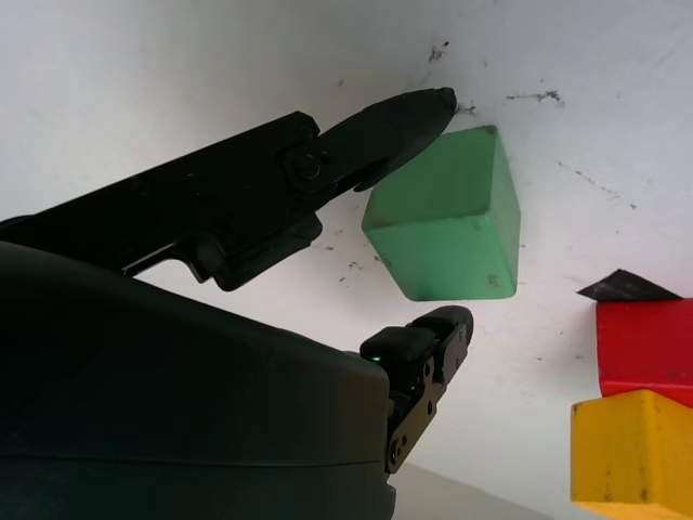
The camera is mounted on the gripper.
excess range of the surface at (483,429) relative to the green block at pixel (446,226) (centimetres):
32.2
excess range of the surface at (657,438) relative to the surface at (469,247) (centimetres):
3.4
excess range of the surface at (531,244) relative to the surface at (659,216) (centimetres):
3.5
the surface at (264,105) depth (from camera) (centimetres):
18.6
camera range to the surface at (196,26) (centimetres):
16.3
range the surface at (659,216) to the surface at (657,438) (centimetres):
9.4
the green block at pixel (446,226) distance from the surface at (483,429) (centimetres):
39.2
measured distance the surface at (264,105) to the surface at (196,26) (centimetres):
3.9
